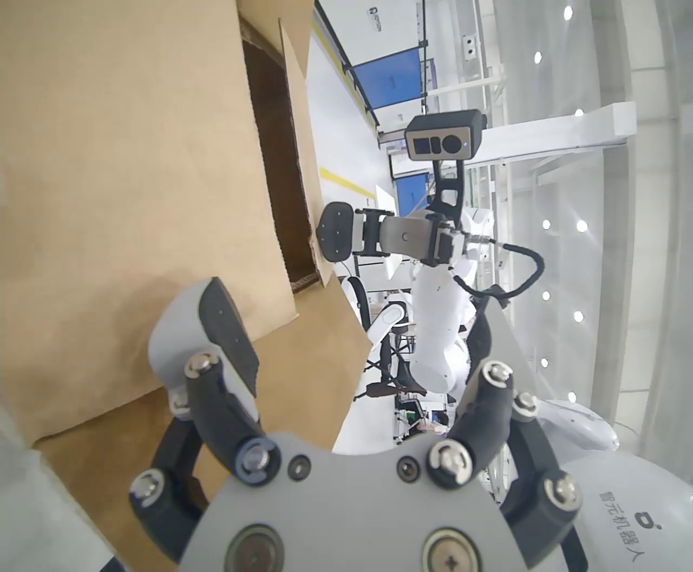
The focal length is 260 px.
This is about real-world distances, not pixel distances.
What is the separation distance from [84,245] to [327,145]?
2986mm

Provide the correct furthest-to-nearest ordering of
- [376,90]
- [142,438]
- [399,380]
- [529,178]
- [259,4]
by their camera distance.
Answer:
[529,178]
[376,90]
[399,380]
[259,4]
[142,438]

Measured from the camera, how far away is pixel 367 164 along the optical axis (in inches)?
164.66

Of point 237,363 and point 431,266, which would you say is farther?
point 431,266

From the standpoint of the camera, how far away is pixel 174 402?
0.244 ft

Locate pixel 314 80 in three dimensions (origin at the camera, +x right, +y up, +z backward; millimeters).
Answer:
(-392, 2011, -2449)

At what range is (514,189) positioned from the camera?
509.7 cm

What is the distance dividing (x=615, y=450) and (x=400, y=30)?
3.894 metres

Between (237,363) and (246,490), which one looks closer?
(246,490)

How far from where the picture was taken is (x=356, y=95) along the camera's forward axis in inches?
151.37

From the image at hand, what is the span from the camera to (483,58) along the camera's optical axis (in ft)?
14.240

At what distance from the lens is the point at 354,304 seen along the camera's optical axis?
6.778 ft

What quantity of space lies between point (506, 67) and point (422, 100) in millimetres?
1732

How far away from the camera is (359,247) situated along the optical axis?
0.877ft

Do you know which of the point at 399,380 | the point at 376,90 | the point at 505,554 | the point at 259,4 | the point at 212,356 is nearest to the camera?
the point at 505,554

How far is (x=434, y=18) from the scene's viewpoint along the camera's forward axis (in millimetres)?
4142

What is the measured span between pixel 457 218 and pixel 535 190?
6.083 m

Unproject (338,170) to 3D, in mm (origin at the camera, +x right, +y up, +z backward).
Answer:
(-175, 1327, -2956)

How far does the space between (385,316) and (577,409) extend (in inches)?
66.10

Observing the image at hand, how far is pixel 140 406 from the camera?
3.96 inches

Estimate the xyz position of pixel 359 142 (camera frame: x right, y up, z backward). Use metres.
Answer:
(0.077, 2.137, -3.810)

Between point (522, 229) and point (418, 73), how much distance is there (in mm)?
3577

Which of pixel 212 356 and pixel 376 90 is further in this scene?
pixel 376 90
